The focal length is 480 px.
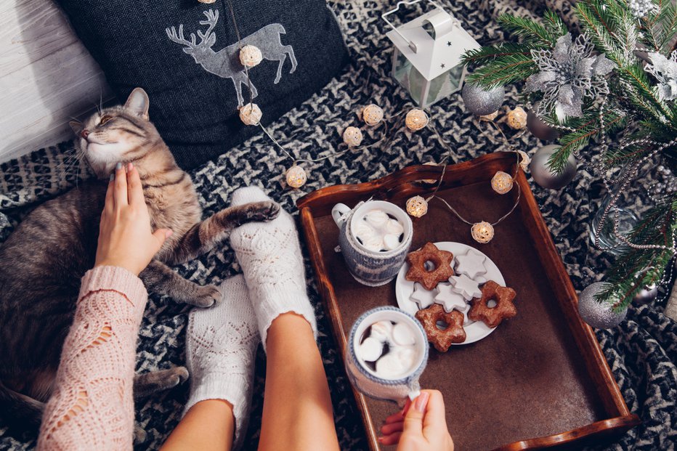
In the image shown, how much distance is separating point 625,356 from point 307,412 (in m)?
0.70

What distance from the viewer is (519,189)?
1.07 m

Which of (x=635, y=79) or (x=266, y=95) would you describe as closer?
(x=635, y=79)

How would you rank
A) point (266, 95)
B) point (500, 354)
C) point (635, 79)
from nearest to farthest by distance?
point (635, 79) → point (500, 354) → point (266, 95)

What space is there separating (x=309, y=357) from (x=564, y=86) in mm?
650

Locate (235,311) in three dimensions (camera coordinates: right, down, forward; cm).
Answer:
(-24, 21, 115)

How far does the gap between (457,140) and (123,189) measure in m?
0.80

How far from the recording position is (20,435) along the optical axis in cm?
93

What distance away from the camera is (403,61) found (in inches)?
48.6

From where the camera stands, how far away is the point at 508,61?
0.80 metres

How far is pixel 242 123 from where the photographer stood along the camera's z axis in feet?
3.99

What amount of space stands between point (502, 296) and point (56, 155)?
1.08 metres

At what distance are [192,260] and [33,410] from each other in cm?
44

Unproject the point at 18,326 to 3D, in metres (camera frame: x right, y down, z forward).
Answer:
(-0.64, 0.20, 0.97)

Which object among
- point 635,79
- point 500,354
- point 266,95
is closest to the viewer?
point 635,79

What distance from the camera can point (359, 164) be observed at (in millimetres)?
1254

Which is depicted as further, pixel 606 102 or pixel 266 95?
pixel 266 95

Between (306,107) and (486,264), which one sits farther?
(306,107)

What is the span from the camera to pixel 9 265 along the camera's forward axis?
1009mm

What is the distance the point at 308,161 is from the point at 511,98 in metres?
0.56

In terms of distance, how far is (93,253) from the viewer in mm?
1089

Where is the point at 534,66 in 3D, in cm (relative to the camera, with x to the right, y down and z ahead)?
(33, -27, 81)

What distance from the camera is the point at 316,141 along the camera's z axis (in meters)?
1.27
